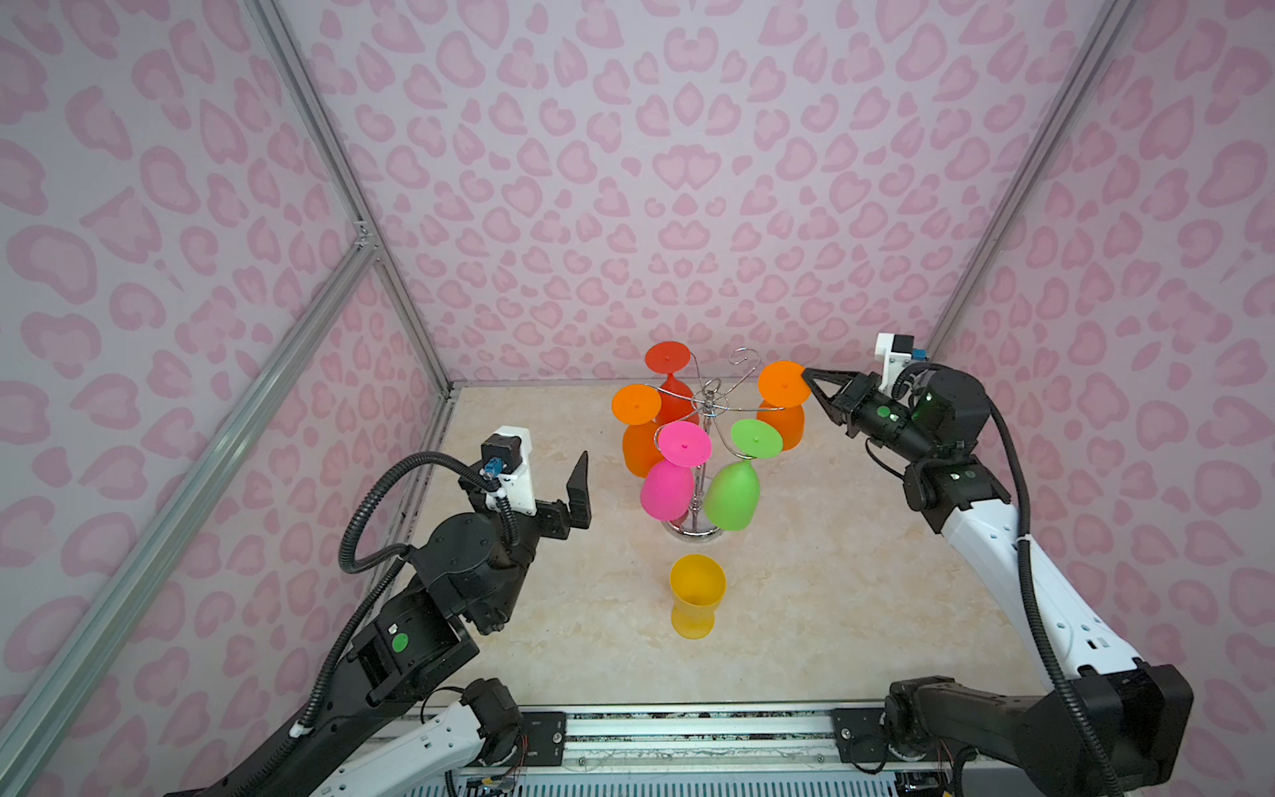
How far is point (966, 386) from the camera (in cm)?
55.2
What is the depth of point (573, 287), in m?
1.07
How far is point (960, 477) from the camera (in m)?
0.56
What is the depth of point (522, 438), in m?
0.48
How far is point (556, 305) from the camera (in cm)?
109.9
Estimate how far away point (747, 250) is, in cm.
99.8
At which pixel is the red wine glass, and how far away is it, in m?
(669, 358), 0.815 m
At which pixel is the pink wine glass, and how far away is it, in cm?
(684, 446), 68.9 cm
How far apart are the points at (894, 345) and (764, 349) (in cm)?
53.7
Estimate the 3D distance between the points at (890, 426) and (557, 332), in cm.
77.5
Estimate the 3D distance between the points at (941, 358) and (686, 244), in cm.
68.1
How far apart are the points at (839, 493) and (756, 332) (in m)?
0.41
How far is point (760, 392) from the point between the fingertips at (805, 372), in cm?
7.2
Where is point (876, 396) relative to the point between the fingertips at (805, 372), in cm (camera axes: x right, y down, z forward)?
7.1, 3.7, -7.0
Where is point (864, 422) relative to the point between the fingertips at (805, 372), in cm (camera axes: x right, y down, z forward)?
5.5, 7.1, -7.0
